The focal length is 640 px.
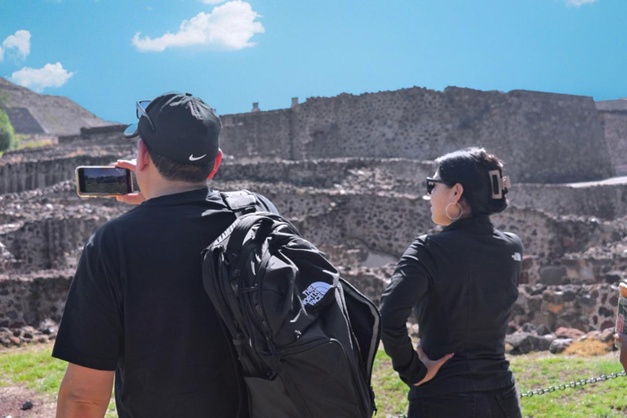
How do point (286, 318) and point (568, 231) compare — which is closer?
point (286, 318)

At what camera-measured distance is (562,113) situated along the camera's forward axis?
28.0m

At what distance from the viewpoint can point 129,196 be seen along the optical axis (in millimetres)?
2678

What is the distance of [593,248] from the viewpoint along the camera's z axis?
11867 millimetres

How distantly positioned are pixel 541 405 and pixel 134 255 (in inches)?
170

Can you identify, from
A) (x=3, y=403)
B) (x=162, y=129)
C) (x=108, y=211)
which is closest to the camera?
(x=162, y=129)

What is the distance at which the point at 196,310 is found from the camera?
2.04 m

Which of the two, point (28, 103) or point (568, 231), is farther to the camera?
point (28, 103)

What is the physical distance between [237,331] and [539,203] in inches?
837

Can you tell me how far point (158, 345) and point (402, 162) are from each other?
1851 cm

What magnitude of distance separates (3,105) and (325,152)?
44567mm

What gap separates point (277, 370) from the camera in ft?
5.92

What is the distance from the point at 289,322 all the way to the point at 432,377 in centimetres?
114

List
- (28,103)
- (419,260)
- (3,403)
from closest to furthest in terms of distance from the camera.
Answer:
(419,260) → (3,403) → (28,103)

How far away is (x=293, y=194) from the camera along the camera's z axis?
53.3 feet

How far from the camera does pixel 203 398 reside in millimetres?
2041

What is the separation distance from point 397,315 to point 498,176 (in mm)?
839

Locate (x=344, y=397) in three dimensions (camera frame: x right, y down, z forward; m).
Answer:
(0.09, 0.54, 1.83)

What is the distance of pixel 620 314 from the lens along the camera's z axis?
113 inches

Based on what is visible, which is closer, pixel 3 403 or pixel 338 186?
pixel 3 403

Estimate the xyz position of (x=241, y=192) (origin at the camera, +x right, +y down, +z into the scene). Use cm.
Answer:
(-27, -6, 242)

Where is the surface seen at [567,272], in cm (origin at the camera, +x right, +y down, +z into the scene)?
(409, 102, 1034)

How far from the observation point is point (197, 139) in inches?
84.3
